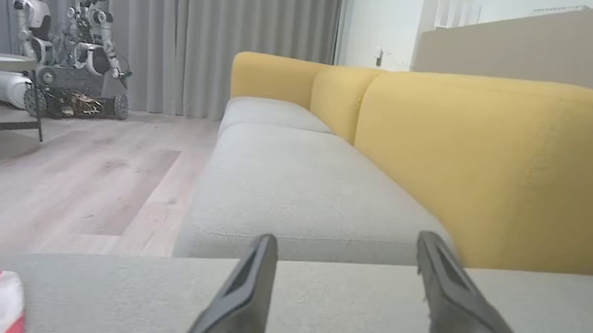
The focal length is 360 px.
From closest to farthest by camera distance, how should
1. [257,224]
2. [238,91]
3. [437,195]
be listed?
[257,224] < [437,195] < [238,91]

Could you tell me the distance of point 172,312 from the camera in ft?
1.151

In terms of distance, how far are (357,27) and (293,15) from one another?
89.1cm

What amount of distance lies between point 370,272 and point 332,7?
3609 millimetres

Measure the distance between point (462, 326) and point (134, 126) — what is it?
319.0cm

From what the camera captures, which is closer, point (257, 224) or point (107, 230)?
point (257, 224)

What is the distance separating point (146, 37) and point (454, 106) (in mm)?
3306

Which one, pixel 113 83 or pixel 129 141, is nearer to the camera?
pixel 129 141

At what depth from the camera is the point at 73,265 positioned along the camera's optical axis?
0.434m

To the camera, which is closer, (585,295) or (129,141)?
(585,295)

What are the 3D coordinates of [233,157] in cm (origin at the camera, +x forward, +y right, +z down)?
(103.3, -17.1, -2.3)

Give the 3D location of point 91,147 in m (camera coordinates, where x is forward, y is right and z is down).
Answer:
(2.251, -1.176, -0.100)

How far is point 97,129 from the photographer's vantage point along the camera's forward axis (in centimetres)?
270.4

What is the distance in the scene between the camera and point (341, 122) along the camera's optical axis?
1872 mm

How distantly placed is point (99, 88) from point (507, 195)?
10.649 feet

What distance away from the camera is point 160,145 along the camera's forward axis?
2509 mm

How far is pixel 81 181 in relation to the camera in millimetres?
1722

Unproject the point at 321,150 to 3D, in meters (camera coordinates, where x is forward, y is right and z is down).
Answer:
(1.221, 0.085, -0.052)

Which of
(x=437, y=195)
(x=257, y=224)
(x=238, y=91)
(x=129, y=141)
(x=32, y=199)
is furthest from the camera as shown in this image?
(x=238, y=91)

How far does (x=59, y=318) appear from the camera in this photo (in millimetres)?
335

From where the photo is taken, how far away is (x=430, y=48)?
5.698 feet

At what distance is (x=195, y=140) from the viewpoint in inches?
109.70

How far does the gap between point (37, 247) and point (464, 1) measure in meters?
2.061
